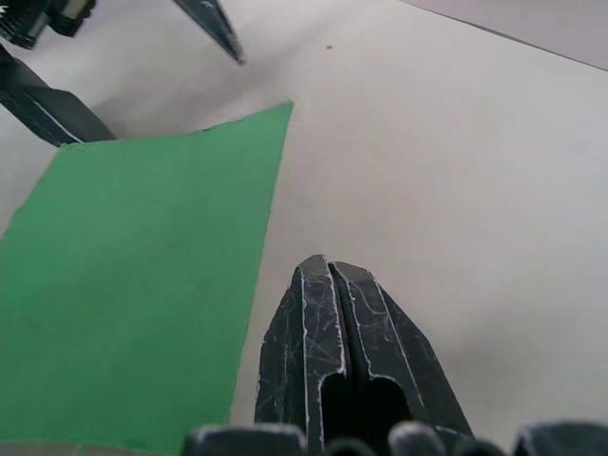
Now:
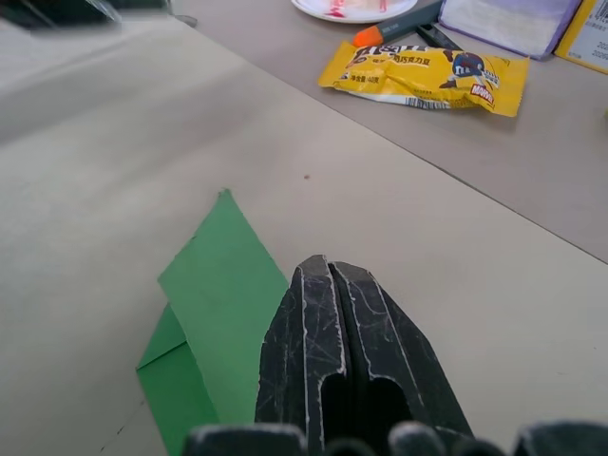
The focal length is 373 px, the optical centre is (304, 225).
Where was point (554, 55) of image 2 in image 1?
out of view
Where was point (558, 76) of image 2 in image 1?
out of view
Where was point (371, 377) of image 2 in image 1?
on the gripper
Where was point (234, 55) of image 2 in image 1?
out of view
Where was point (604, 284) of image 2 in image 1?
out of view
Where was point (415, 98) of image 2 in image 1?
out of view
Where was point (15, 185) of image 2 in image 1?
hidden
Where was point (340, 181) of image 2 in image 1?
[367, 60]
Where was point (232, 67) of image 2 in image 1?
out of view
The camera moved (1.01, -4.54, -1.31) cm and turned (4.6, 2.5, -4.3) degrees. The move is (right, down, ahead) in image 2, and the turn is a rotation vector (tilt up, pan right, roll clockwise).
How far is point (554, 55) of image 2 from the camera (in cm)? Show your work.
In image 1: out of view, so can't triangulate
Estimated depth ≈ 32.4 cm
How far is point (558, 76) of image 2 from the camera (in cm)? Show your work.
In image 1: out of view, so can't triangulate
Estimated depth ≈ 30.7 cm
